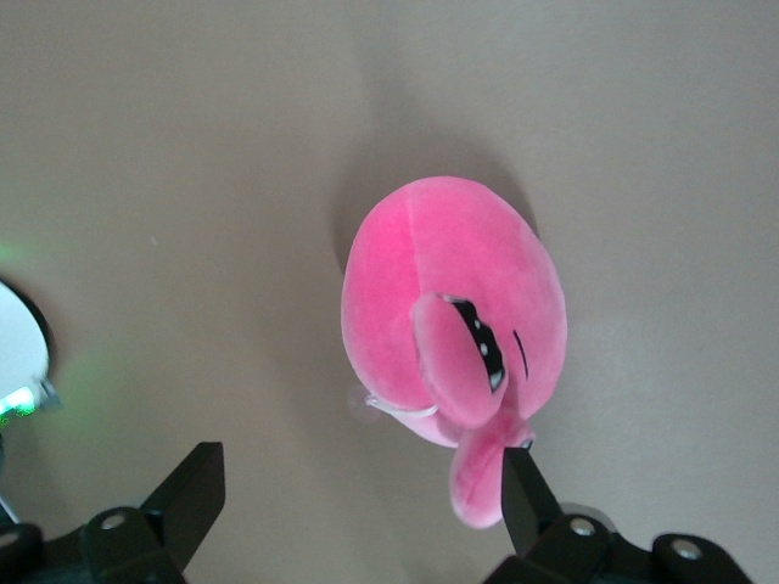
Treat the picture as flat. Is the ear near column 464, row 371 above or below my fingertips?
above

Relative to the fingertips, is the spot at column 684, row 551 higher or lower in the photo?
lower

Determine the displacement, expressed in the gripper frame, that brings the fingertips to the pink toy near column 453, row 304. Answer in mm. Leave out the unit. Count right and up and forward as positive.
37, 55, 51

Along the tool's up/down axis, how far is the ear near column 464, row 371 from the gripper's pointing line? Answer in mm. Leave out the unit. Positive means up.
28

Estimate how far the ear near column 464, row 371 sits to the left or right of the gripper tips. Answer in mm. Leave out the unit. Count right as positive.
40

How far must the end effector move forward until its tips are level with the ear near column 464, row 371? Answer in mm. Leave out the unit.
36

